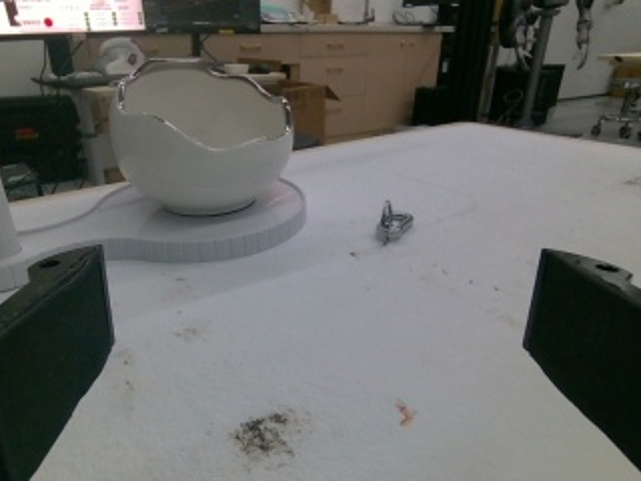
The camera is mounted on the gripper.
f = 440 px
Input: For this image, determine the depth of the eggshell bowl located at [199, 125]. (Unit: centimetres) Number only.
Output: 37.1
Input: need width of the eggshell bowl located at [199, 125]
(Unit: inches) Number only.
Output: 4.8
